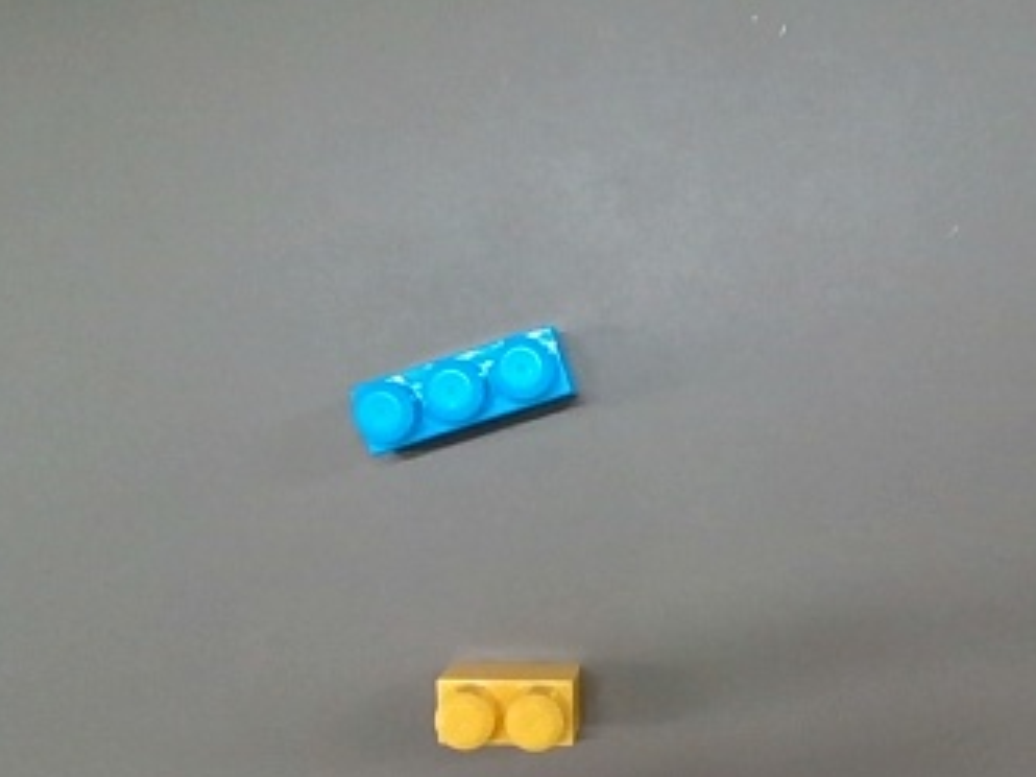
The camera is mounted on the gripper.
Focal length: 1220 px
Prompt: Tell me if the yellow block is wider than 90 millimetres.
Response: no

Prompt: Estimate the camera's range to the yellow block. Roughly is fine. Don't use digits.
Response: five hundred forty-four millimetres

Prompt: Actual length of the yellow block, please. Roughly is fine. Don't use digits.
Response: sixty-three millimetres

